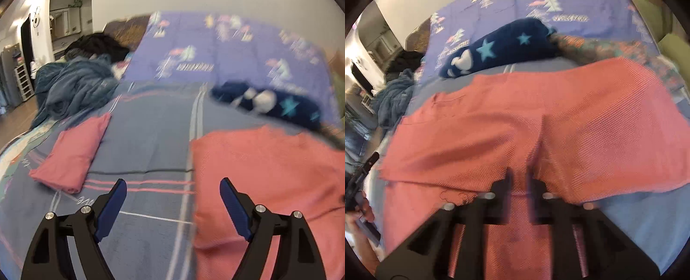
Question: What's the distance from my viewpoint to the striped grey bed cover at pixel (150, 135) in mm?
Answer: 289

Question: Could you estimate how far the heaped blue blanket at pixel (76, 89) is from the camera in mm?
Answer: 475

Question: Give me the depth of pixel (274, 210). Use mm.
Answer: 121

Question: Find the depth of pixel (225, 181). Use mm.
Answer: 100

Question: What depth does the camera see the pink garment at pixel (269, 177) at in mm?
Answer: 155

